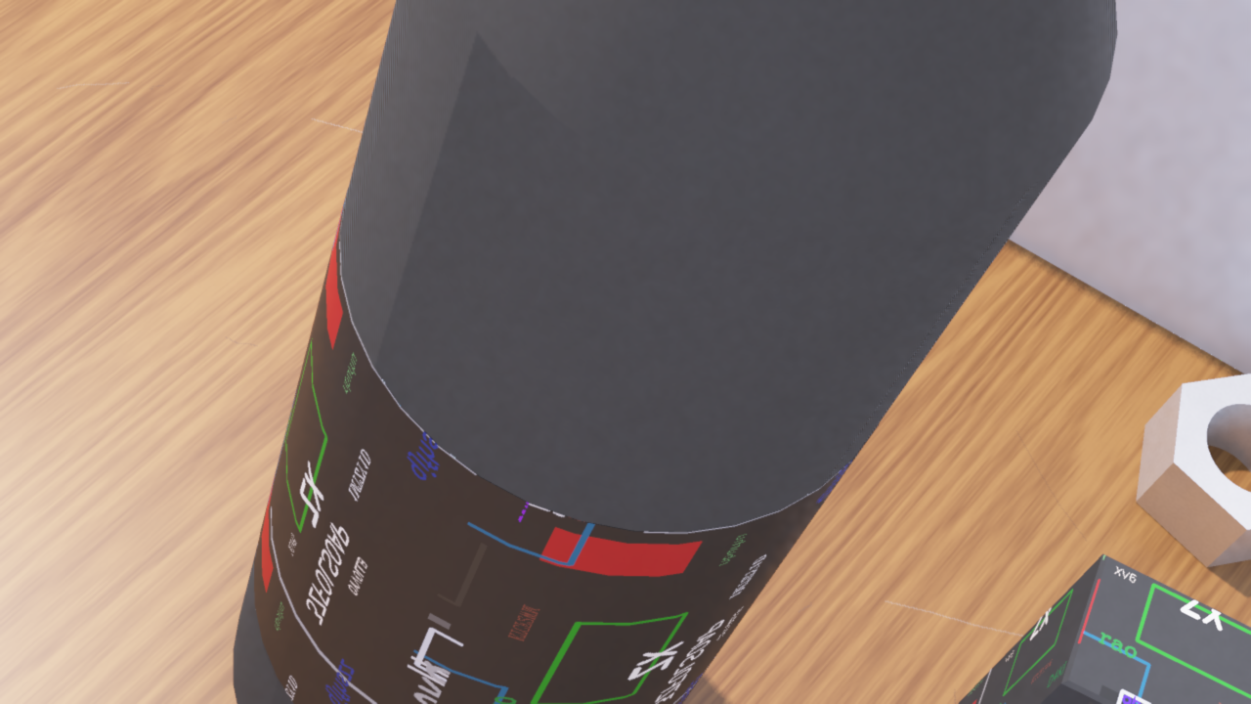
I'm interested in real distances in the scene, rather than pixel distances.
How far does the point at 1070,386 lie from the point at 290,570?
0.231m

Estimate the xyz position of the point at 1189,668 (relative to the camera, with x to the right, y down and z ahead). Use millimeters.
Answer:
(104, 59, 421)

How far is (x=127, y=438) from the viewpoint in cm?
48.1

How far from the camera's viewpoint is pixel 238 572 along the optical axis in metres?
0.472

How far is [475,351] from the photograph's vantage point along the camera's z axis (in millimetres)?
298

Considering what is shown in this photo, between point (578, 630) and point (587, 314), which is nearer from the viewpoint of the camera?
point (587, 314)

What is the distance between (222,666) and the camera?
460 millimetres

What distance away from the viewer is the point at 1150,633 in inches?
16.63

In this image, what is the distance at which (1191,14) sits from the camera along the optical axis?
492mm

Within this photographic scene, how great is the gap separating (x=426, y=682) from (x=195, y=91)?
205mm

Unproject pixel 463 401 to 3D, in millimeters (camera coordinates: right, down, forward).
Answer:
(-22, 7, 308)

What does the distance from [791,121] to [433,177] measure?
0.179 feet

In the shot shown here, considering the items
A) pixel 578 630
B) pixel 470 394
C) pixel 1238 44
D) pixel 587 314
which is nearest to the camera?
pixel 587 314

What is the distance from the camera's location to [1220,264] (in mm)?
542

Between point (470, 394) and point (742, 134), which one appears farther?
point (470, 394)

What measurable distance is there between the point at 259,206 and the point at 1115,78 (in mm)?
197

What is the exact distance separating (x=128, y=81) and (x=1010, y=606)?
0.774 ft

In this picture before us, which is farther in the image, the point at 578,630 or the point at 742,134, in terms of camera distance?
the point at 578,630

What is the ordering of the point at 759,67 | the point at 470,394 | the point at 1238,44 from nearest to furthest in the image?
the point at 759,67
the point at 470,394
the point at 1238,44

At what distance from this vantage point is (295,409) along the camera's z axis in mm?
377

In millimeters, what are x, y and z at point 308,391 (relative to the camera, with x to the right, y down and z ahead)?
(-50, 6, 362)

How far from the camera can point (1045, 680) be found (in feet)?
1.398

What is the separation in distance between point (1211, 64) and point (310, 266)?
20.5cm
